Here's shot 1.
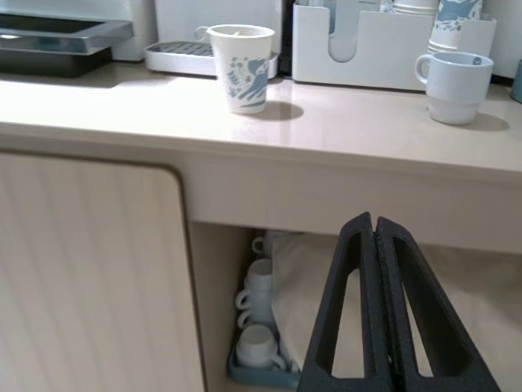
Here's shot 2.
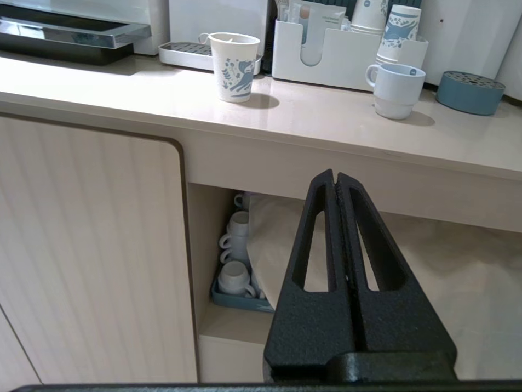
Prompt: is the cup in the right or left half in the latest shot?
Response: right

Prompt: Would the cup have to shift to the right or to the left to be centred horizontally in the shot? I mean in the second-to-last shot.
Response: left

